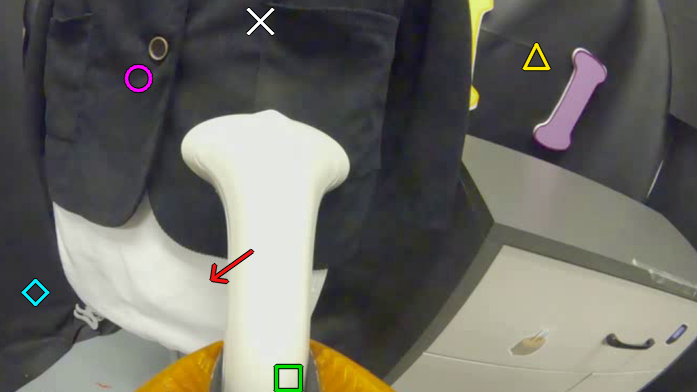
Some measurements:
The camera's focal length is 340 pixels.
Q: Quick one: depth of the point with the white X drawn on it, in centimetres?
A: 22.2 centimetres
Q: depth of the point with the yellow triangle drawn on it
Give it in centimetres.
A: 60.5 centimetres
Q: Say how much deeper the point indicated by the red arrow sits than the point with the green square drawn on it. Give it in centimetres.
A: 19.0 centimetres
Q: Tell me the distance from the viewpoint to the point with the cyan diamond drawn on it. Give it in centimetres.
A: 78.3 centimetres
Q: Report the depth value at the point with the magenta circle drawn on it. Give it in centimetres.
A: 23.2 centimetres
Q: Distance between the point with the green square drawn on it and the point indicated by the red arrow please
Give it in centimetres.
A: 21.9 centimetres
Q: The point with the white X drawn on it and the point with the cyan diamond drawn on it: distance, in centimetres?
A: 129.7 centimetres
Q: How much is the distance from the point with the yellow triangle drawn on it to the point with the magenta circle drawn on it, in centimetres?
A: 74.8 centimetres
